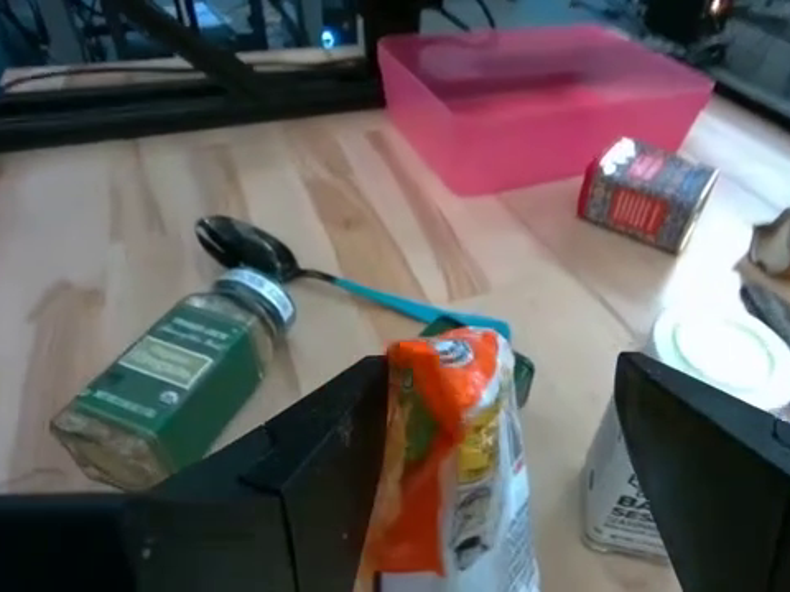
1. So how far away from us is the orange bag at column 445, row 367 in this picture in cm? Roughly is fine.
The orange bag appears at a camera distance of 10 cm.
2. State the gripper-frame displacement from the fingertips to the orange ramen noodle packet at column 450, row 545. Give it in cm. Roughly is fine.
The three-part move needed to put the fingertips on the orange ramen noodle packet at column 450, row 545 is 1 cm left, 2 cm down and 2 cm back.
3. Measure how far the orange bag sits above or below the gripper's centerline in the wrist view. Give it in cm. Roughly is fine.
Viewed through the wrist-mounted camera, the orange bag is displaced vertically from the gripper's boresight by 1 cm up.
